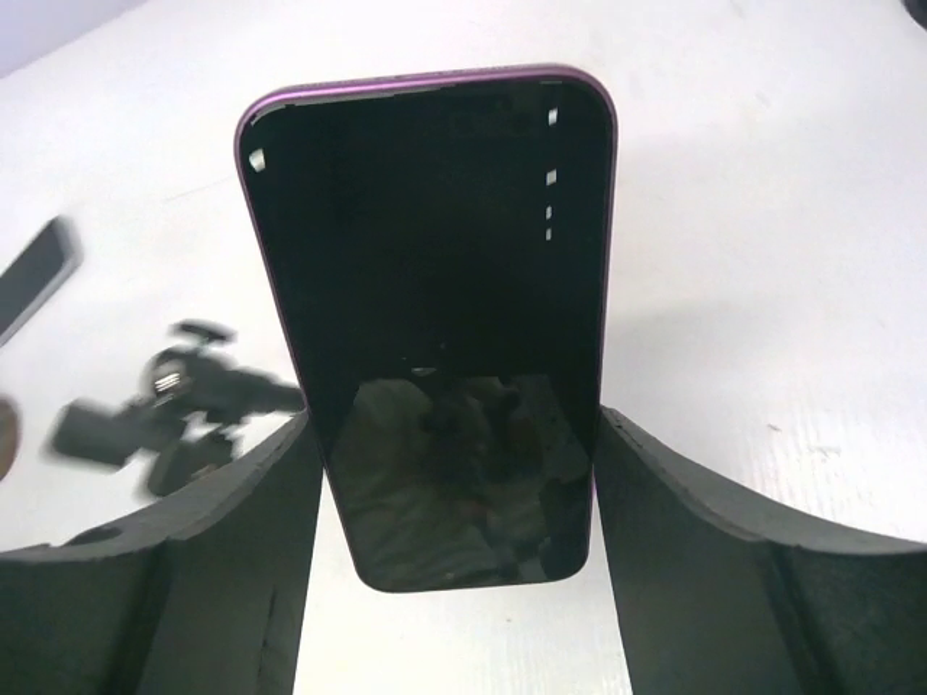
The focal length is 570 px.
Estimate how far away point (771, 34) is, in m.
0.34
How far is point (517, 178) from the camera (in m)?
0.10
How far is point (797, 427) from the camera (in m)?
0.29
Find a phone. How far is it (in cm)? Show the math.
Position in the image: (436, 261)
Edge pixels: (287, 343), (604, 319)
Apparent size = sqrt((604 - 287)^2 + (343 - 319)^2) = 318 px
Real size ≈ 6.9 cm
Distance from the camera = focal length * real size / apparent size = 570 * 6.9 / 318 = 12.4 cm
